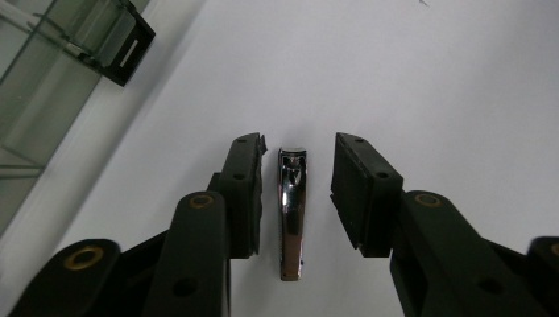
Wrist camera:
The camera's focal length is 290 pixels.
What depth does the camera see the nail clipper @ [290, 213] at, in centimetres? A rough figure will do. Approx. 12 centimetres.
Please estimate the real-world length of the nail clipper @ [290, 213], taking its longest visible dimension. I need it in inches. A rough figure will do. Approx. 2 inches.
